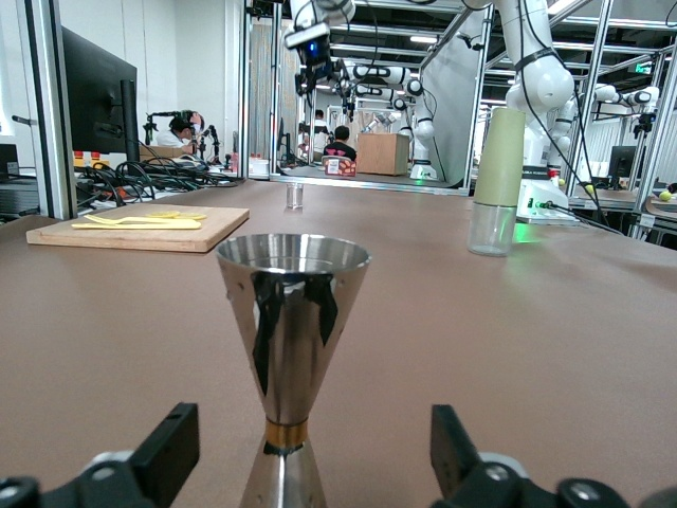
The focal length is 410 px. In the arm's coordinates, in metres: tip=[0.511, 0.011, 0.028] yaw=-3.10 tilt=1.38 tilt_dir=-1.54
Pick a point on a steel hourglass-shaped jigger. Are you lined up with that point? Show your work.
Steel hourglass-shaped jigger: pixel (291, 338)
Spot straight below the gripper: (315, 458)
Gap right in the image ≈ -0.008 m
Gap up in the image ≈ -0.025 m, after correcting for the viewing angle (in raw pixels, the point is above the landing spot)
Image right, in the arm's axes = (cos(yaw), sin(yaw)) = (cos(-3.10), sin(-3.10)) = (-0.999, -0.042)
Image up, in the arm's axes = (-sin(yaw), cos(yaw)) = (0.042, -0.999)
Move = gap right × image right + gap up × image up = -0.008 × (-0.999, -0.042) + (-0.025) × (0.042, -0.999) = (0.007, 0.025) m
New position = tip + move = (0.511, 0.011) + (0.007, 0.025) = (0.518, 0.036) m
Distance to move = √(0.007² + 0.025²) = 0.026 m
Lined up (within 0.02 m)? 0.026 ≥ 0.02, so no
